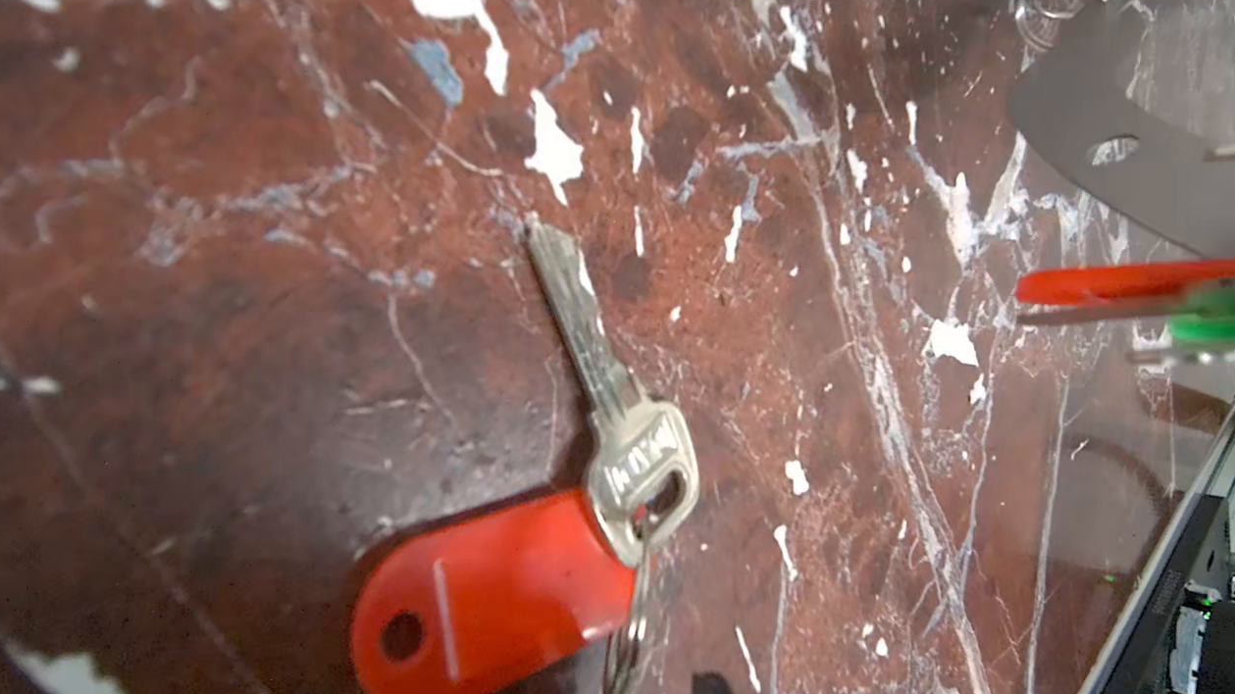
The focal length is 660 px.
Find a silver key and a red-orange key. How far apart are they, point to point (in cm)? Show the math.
Silver key: at (641, 475), depth: about 10.7 cm
Red-orange key: at (490, 598), depth: about 9.2 cm
Offset across the image: about 2.5 cm
Depth offset = 10.7 - 9.2 = 1.5 cm
Straight-line distance = sqrt(offset across the image^2 + depth offset^2) = sqrt(2.5^2 + 1.5^2) = 2.9 cm
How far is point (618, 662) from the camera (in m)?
0.111
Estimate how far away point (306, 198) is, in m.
0.080
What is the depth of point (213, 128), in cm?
7.4
